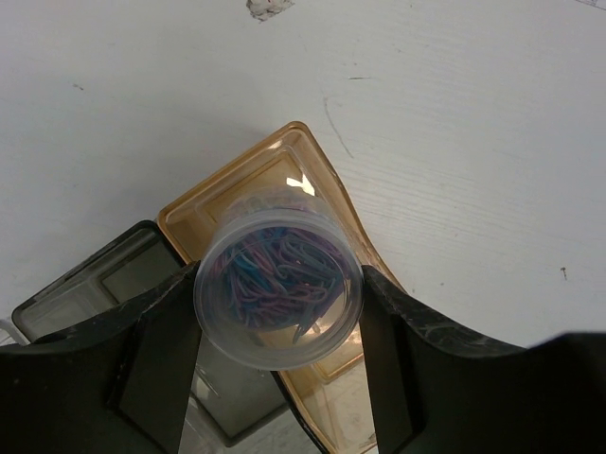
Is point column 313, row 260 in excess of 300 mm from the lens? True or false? False
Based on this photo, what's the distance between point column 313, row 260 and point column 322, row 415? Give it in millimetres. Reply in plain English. Just about 111 mm.
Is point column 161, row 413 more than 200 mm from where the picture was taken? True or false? False
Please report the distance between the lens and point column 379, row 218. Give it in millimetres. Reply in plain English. The depth is 243 mm.
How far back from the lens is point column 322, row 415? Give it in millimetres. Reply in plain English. The camera is 203 mm from point column 322, row 415.
